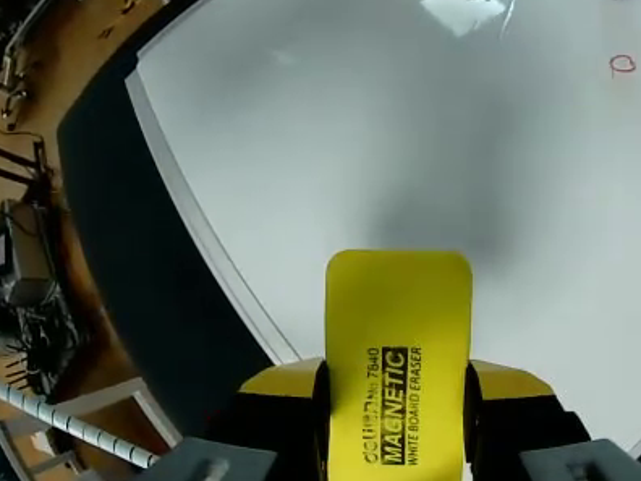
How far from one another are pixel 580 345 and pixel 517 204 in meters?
0.110

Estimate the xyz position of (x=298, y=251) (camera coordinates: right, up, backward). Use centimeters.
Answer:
(-1.4, -0.7, -22.4)

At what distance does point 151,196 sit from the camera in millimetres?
260

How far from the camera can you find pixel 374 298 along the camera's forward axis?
0.100 meters

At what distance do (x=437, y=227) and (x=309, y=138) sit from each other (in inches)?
4.16

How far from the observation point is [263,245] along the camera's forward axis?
0.231 meters

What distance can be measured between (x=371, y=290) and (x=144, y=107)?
0.286 meters

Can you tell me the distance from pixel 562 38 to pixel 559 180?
0.131m

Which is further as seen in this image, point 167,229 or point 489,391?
point 167,229

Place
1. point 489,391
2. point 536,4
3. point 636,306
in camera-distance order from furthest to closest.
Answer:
point 536,4 > point 636,306 > point 489,391

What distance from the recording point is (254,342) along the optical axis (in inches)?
8.95

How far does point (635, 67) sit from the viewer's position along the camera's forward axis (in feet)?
0.556

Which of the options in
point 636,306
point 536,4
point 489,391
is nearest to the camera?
point 489,391

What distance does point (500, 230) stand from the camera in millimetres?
194

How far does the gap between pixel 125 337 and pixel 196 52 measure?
25.7 cm

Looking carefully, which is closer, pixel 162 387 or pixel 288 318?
pixel 288 318

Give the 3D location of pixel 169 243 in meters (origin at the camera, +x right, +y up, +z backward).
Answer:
(-0.120, -0.004, -0.251)

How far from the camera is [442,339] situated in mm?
95

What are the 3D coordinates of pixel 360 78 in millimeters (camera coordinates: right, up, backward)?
(25, 116, -225)

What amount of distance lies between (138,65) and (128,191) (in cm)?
13.6

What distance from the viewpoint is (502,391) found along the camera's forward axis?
0.074 metres

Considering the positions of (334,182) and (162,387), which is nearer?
(334,182)

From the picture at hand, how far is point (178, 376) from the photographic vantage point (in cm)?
24.2
